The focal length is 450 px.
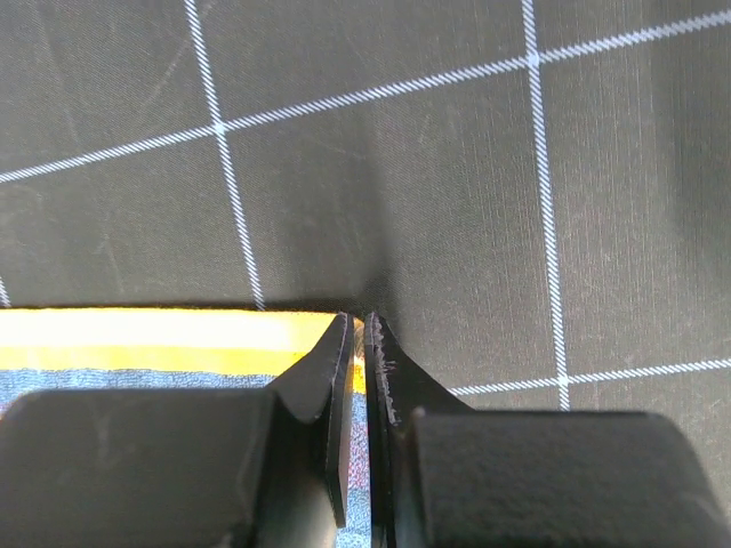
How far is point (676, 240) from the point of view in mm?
142

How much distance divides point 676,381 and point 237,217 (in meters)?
0.164

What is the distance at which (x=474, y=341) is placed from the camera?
0.159 metres

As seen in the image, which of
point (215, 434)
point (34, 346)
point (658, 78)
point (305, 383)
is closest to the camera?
point (215, 434)

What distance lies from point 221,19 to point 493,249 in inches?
4.62

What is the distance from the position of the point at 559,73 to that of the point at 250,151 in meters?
0.102

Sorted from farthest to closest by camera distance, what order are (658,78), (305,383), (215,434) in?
(658,78)
(305,383)
(215,434)

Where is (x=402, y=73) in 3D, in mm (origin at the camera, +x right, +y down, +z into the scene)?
(11, -63, 141)

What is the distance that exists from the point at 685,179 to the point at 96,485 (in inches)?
6.51

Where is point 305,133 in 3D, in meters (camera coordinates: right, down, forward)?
(-0.021, -0.047, 0.150)

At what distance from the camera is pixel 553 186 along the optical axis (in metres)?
0.143

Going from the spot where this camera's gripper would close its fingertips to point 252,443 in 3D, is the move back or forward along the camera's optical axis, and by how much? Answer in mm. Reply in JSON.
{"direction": "back", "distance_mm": 110}

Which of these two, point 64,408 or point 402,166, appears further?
point 402,166

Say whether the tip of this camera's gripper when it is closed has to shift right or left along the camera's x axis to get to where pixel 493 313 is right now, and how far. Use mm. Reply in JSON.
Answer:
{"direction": "right", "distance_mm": 47}

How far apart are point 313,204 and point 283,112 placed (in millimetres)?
32

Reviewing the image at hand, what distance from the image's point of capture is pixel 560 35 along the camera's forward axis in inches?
5.24

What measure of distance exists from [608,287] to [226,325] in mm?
135

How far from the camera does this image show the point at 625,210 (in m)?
0.142

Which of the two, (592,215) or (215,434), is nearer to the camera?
(215,434)

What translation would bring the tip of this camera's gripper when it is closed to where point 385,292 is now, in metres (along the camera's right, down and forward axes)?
(0.009, -0.011, 0.010)

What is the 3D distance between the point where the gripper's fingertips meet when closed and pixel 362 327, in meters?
0.010

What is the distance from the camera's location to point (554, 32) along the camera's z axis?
133 millimetres

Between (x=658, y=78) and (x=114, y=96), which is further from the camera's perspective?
(x=114, y=96)

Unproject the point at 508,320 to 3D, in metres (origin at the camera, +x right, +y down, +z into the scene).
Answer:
(0.049, 0.016, 0.156)

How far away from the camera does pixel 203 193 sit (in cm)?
15.9

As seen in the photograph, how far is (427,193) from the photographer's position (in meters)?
0.149

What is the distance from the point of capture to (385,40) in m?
0.140
